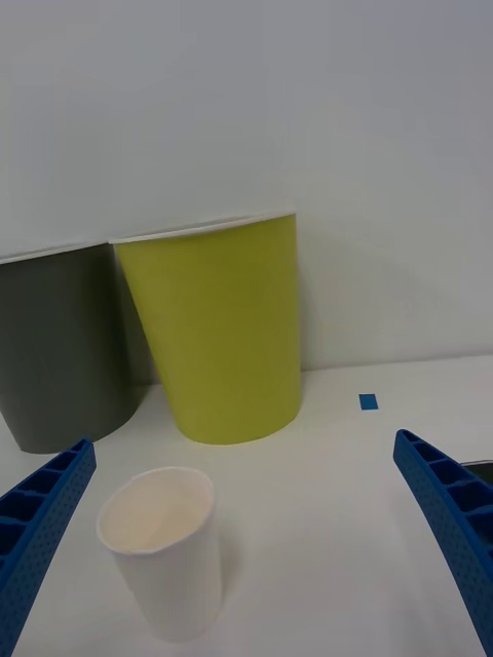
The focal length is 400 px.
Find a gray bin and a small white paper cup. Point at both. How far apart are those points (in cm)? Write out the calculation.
Gray bin: pixel (64, 359), depth: about 44.0 cm
Small white paper cup: pixel (182, 591), depth: about 22.5 cm
Gap in the image plane: about 19.9 cm
Depth gap = 44.0 - 22.5 = 21.5 cm
Total distance = sqrt(gap in the image plane^2 + depth gap^2) = sqrt(19.9^2 + 21.5^2) = 29.3 cm
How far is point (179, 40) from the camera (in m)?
0.46
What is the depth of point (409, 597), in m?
0.25
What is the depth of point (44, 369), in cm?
43.5
